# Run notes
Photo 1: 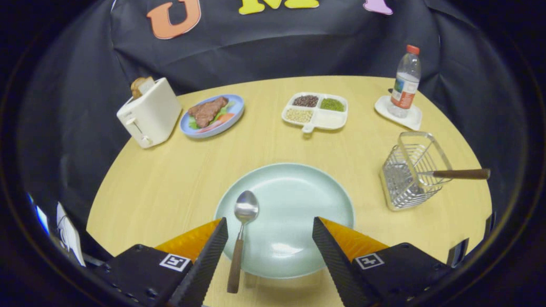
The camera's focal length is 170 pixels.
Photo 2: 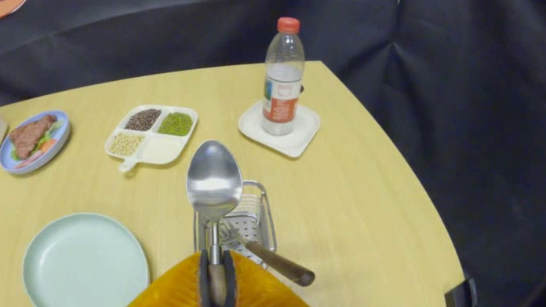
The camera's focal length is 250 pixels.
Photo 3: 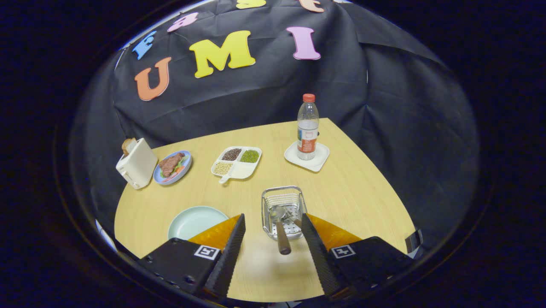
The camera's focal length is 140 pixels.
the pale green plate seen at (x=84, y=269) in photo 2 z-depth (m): 0.224
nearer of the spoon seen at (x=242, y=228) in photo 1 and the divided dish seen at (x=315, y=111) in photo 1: spoon
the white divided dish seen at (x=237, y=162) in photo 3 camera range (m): 0.432
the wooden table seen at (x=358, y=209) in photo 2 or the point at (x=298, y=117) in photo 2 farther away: point at (x=298, y=117) in photo 2
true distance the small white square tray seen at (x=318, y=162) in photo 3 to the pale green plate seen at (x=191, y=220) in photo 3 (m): 0.408
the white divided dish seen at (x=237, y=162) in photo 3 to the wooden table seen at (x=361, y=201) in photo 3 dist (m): 0.389
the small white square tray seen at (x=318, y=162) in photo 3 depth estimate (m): 0.405
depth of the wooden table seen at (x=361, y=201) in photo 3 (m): 0.273
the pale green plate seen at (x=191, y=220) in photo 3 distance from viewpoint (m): 0.265
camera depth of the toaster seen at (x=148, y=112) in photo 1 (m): 0.342
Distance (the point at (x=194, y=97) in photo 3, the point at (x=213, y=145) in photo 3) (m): 0.389
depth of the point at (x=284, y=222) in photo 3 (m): 0.261
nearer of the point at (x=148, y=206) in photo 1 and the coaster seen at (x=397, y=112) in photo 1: point at (x=148, y=206) in photo 1
